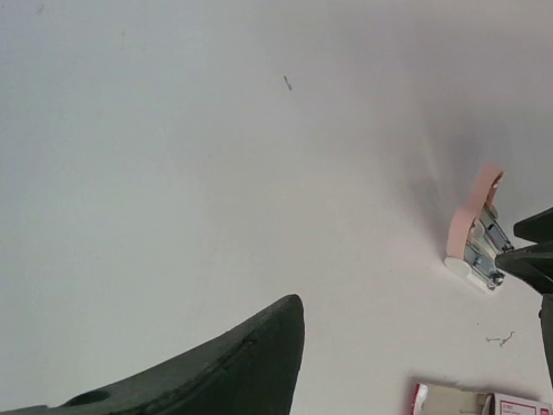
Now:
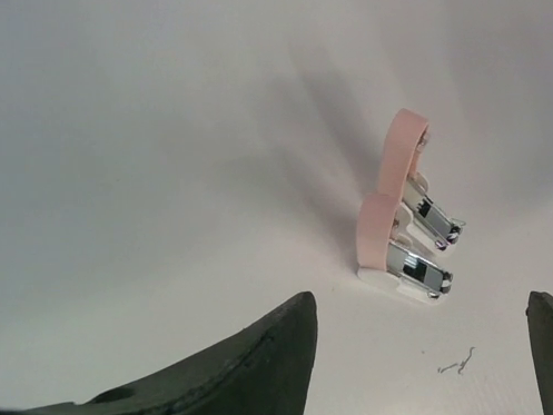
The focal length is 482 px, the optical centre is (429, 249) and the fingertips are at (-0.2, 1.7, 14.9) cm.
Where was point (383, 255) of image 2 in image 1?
[462, 250]
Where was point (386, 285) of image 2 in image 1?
[461, 272]
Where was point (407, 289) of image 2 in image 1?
[474, 279]
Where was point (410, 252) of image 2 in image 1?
[479, 253]
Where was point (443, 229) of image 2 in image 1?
[501, 245]
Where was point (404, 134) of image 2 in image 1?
[485, 176]
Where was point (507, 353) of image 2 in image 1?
[536, 343]
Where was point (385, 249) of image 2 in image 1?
[463, 247]
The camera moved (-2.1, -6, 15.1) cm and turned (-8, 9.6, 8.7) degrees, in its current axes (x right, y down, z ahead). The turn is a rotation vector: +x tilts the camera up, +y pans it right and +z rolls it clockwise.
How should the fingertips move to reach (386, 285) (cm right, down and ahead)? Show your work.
Same point in image 1: (461, 272)
Lens distortion: small
Without the rotation = (461, 272) rotated by (8, -9.6, -8.7) degrees = (378, 206)
Disparity in y = 206 - 285 = -79 px
Pixels from centre = 206 - 249 = -43 px
Depth = (focal length * move down - pixels from centre * move ahead) / disparity = (482 * (-6) - (-43) * 15.1) / (-79) = (-2892 - (-649.3)) / (-79) = -2242.7 / (-79) = 28.4 cm
Right of the camera = (x - centre x) * depth / focal length = (386 - 429) * 28.4 / 482 = -2.5 cm
Down from the camera = (y - centre y) * depth / focal length = (285 - 249) * 28.4 / 482 = 2.1 cm
Offset = (right, down, depth) - fingertips = (-2.5, 2.1, 28.4) - (-0.2, 1.7, 14.9) = (-2.3, 0.4, 13.5) cm
Between the fingers? no
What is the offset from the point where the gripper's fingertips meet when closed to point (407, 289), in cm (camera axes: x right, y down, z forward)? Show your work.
Same point in image 1: (474, 279)
Lens distortion: small
Without the rotation = (474, 279) rotated by (8, -9.6, -8.7) degrees = (392, 211)
Disparity in y = 211 - 289 = -78 px
Pixels from centre = 211 - 249 = -38 px
Depth = (focal length * move down - pixels from centre * move ahead) / disparity = (482 * (-6) - (-38) * 15.1) / (-78) = (-2892 - (-573.8)) / (-78) = -2318.2 / (-78) = 29.7 cm
Right of the camera = (x - centre x) * depth / focal length = (407 - 429) * 29.7 / 482 = -1.4 cm
Down from the camera = (y - centre y) * depth / focal length = (289 - 249) * 29.7 / 482 = 2.5 cm
Offset = (right, down, depth) - fingertips = (-1.4, 2.5, 29.7) - (-0.2, 1.7, 14.9) = (-1.2, 0.8, 14.8) cm
Between the fingers? no
